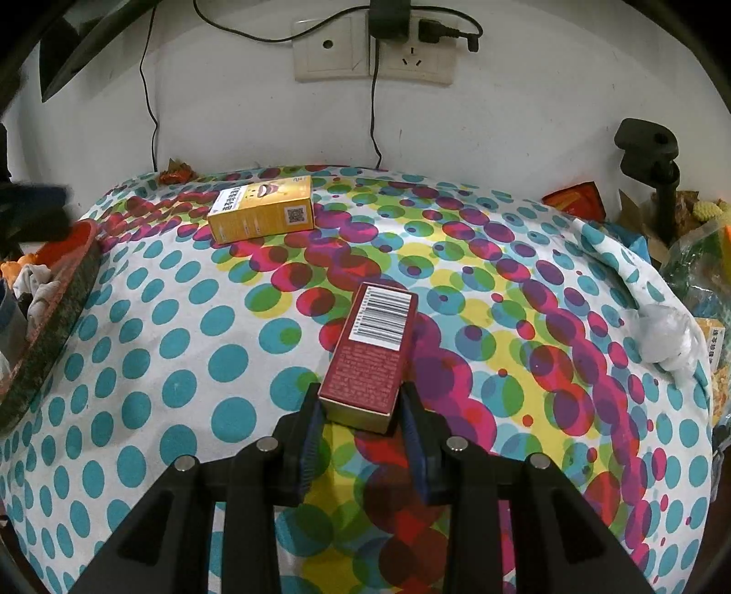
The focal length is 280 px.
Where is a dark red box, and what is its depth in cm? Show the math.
Position in the image: (373, 354)
Edges: (335, 346), (407, 366)
Size in pixels = sqrt((407 - 335)^2 + (366 - 346)^2) = 75 px
Actual size: about 3.0 cm
Distance from the camera = focal length * actual size / size in pixels = 280 * 3.0 / 75 = 11.2 cm
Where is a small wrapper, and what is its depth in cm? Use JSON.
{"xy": [176, 174], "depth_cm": 32.7}
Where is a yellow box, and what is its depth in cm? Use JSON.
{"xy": [263, 208], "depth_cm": 19.7}
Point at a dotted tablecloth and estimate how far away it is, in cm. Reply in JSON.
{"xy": [183, 366], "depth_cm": 13.9}
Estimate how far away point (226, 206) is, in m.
0.197
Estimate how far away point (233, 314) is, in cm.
16.4
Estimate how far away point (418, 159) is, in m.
0.282
